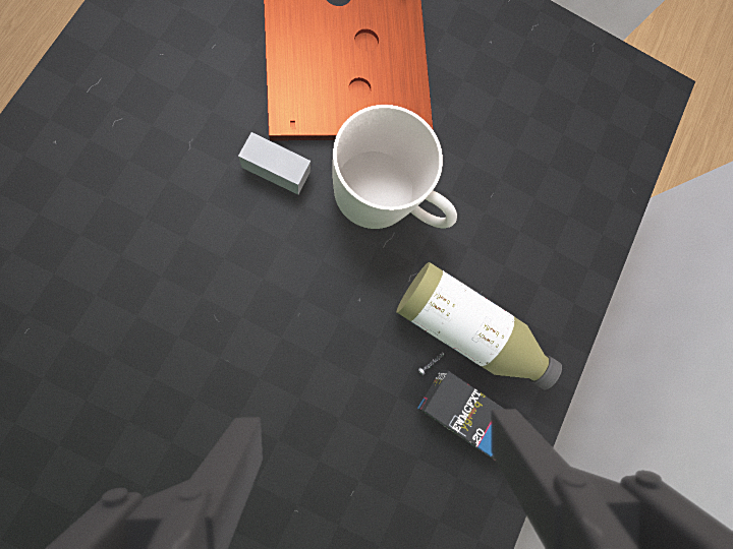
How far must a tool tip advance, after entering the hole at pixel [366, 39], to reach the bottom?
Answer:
0.6 centimeters
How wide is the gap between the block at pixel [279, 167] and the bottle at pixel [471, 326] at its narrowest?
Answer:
14.2 centimeters
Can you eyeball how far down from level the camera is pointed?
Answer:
78°
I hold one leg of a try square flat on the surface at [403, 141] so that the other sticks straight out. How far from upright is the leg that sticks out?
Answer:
86°
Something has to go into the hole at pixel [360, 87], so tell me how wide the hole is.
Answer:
2.3 centimeters
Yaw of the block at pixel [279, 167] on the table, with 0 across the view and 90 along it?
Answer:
25°
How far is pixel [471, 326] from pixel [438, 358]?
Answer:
6.0 centimeters
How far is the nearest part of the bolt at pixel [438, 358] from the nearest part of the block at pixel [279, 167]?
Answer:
20.8 centimeters
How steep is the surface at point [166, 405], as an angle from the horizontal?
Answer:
0°
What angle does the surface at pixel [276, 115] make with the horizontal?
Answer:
0°
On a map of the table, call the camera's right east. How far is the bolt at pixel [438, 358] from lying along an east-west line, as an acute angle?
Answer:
38°
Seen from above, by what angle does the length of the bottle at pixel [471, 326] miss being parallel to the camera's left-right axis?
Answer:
32°
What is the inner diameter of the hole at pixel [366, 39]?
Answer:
2.6 centimeters
